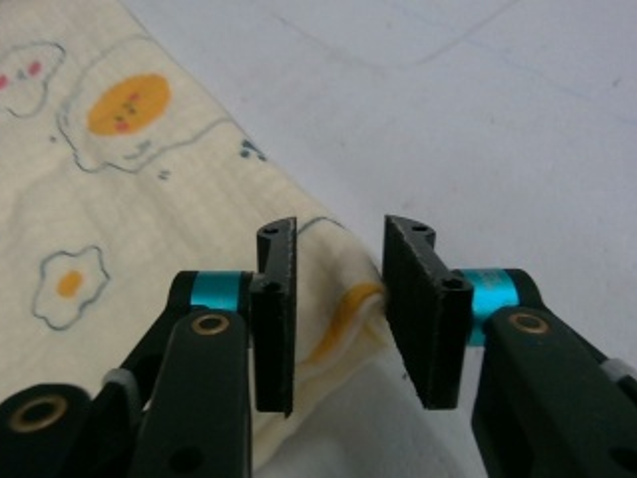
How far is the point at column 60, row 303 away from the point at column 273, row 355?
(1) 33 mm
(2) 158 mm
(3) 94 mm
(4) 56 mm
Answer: (3)
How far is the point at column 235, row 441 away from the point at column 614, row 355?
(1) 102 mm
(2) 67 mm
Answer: (1)
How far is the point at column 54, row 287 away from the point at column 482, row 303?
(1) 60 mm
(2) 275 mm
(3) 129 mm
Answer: (3)
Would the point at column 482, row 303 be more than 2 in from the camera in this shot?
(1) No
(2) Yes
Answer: (2)
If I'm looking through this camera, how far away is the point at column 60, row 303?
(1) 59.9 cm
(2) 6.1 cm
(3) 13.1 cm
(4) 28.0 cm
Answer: (3)
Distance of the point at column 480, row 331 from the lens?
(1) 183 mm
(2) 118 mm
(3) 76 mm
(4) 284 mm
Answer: (3)
